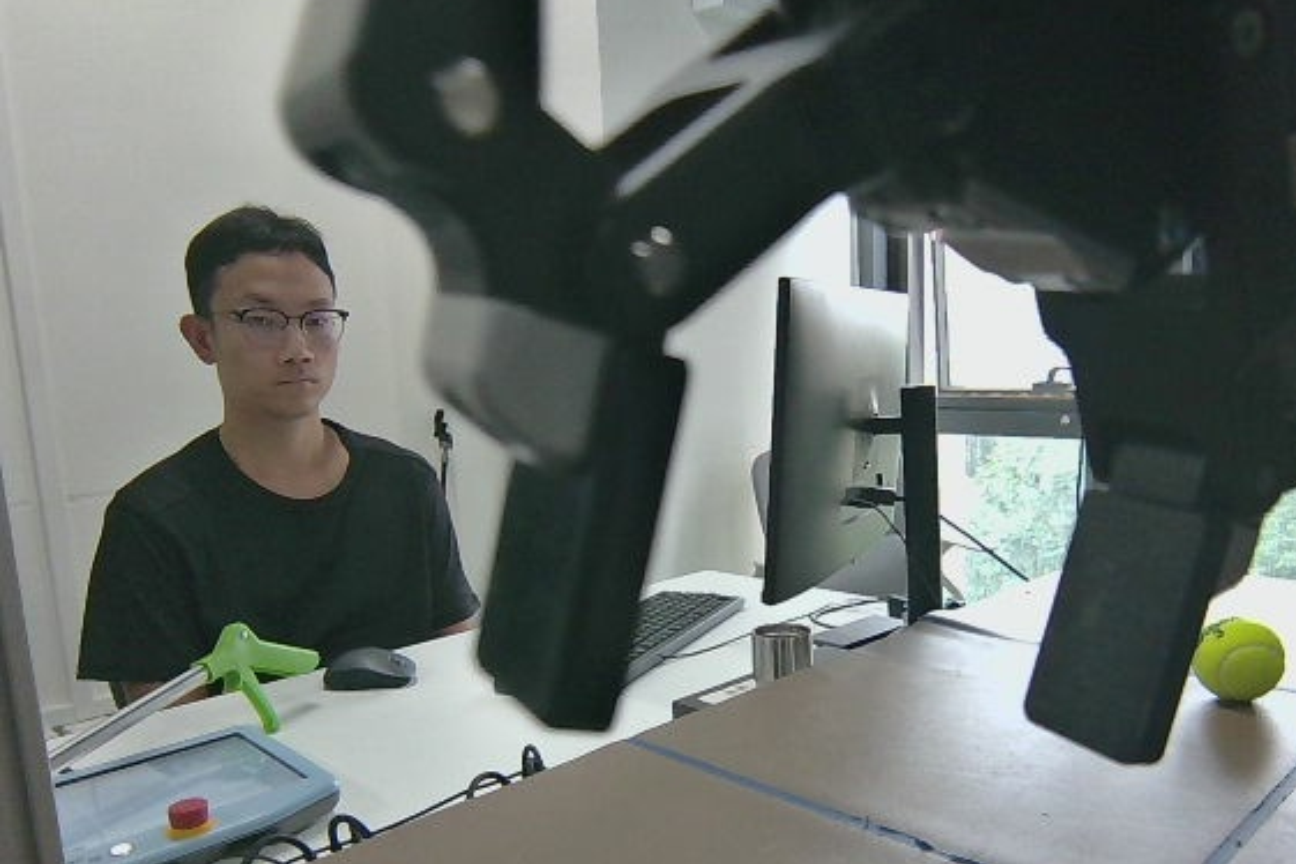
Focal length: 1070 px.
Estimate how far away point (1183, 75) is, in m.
0.166
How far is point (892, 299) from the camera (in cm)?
133.6
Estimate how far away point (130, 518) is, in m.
1.328
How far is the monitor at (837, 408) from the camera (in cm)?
115.7
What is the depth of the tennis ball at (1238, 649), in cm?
81.5
